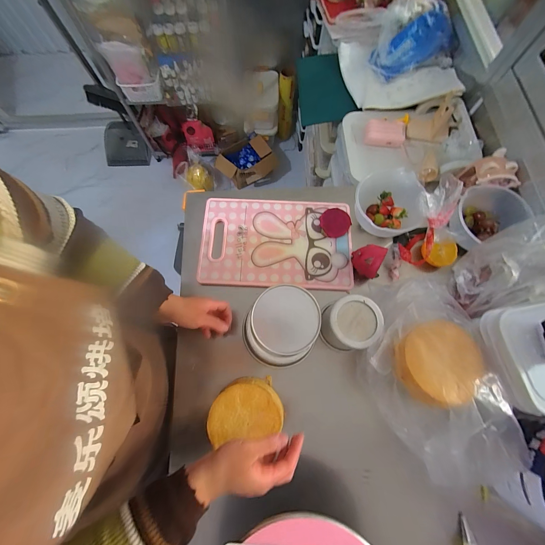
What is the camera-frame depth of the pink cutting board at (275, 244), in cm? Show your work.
Edges: (200, 241), (351, 247)
Physical size across the line of sight ~ 36.5 cm
Size in pixels = sqrt((351 - 200)**2 + (247 - 241)**2) = 151 px
Focal length ~ 250 px
Depth = focal length * physical size / size in pixels = 250 * 36.5 / 151 = 60.4 cm
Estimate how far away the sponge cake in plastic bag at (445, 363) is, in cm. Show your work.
Edges: (394, 366), (485, 367)
Physical size across the line of sight ~ 15.6 cm
Size in pixels = sqrt((485 - 394)**2 + (367 - 366)**2) = 91 px
Depth = focal length * physical size / size in pixels = 250 * 15.6 / 91 = 42.9 cm
